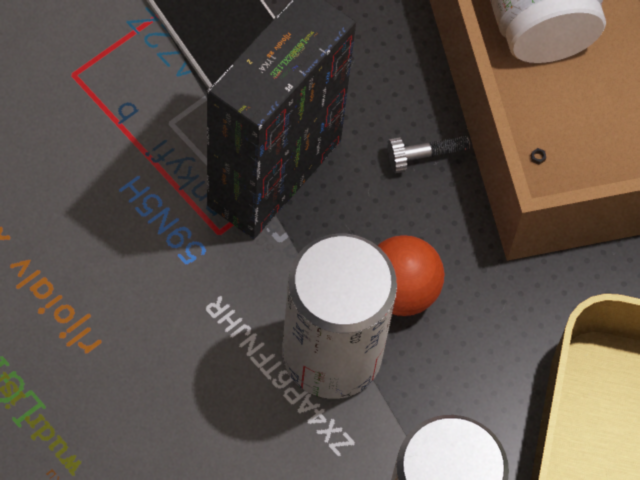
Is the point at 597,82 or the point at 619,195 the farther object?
the point at 597,82

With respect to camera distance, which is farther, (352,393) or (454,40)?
(454,40)

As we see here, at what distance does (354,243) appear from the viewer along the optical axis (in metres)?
1.238

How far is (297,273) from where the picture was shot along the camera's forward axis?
1227 mm

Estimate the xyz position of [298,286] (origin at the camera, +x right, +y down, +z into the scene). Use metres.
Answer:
(-0.013, 0.028, 1.224)

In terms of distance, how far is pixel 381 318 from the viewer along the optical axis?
4.009 feet

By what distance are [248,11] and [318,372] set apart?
0.294 m

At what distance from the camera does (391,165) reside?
1396 millimetres

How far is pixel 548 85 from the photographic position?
1.428 metres

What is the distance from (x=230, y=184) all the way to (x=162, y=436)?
0.169 meters

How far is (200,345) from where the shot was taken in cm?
133.6

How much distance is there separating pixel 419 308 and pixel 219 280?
0.452ft

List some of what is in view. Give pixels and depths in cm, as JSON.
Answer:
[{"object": "bolt", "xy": [421, 150], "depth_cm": 138.6}, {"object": "ball", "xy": [414, 273], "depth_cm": 130.9}]

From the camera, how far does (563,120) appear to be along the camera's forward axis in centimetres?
141.7

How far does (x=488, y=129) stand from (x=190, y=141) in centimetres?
20.7

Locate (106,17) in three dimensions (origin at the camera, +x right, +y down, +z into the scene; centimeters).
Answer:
(-15.2, -15.8, 143.8)

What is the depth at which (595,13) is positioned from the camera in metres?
1.383
